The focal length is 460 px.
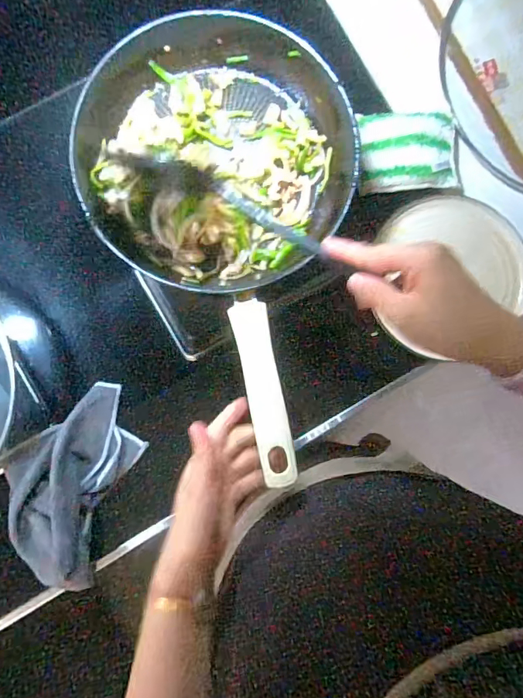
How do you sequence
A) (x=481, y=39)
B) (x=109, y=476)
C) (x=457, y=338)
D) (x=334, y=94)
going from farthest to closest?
(x=481, y=39) > (x=109, y=476) > (x=334, y=94) > (x=457, y=338)

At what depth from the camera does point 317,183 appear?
486 mm

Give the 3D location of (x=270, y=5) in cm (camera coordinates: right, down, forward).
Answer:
(1.1, -41.8, 56.4)

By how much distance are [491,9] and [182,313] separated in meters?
0.554

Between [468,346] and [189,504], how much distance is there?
25.4cm

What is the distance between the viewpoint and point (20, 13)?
521 mm

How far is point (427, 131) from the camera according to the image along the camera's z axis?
54.2 cm

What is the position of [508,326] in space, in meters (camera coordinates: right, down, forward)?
(0.166, -0.015, 0.312)

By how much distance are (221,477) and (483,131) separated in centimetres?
51.6

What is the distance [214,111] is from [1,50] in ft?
0.884

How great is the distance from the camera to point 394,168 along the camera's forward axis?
534 millimetres

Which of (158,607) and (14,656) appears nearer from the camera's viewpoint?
(158,607)

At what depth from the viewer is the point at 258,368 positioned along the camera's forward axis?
43.0 centimetres

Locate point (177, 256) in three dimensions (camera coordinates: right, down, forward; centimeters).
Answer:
(-8.5, -9.4, 47.1)

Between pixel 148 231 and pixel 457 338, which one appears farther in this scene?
pixel 148 231

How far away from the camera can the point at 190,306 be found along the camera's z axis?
543 millimetres

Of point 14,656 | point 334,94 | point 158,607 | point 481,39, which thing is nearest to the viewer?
point 158,607

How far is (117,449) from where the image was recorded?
1.739 feet

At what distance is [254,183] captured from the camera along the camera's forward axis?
18.94 inches

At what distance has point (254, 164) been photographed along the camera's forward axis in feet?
1.590

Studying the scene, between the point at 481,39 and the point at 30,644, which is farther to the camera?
the point at 30,644

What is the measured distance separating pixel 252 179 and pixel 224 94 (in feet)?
0.318
